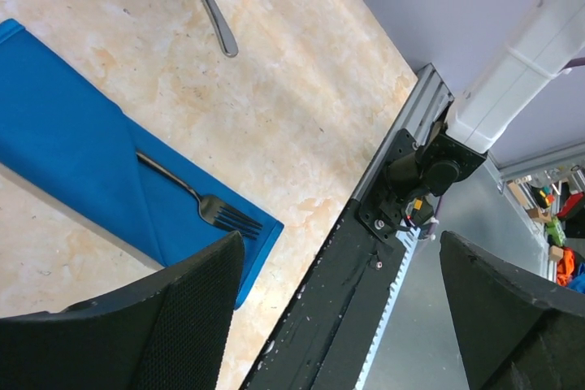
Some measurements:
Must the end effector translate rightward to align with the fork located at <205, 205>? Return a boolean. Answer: false
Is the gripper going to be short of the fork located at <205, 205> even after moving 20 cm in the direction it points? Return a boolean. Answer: false
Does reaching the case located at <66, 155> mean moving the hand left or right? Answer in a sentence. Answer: Relative to the end effector, the case located at <66, 155> falls on the left.
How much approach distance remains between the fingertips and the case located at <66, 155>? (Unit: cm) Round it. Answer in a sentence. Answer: The case located at <66, 155> lies ahead of the gripper tips, along the gripper axis, by 10 cm.
